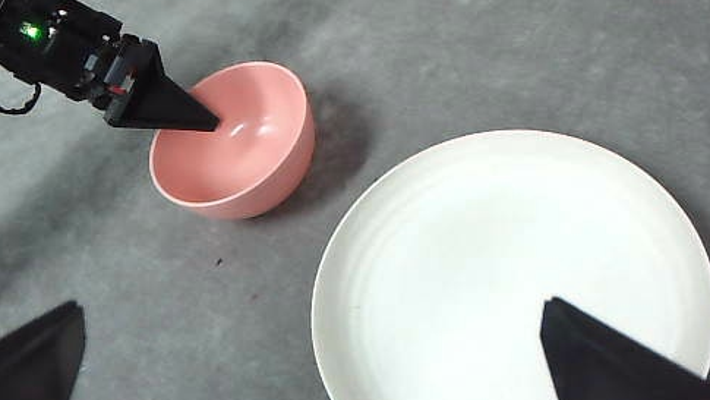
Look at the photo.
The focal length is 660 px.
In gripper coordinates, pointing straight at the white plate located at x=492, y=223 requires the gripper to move down.
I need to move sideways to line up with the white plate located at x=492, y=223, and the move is 4.1 in to the right.
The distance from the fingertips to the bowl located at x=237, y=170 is 14.7 in.
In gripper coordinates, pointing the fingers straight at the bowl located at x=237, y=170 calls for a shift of 2.2 in to the left and 4.4 in down.
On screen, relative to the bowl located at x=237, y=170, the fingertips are lower.
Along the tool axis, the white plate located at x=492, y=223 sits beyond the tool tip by 9.5 in.
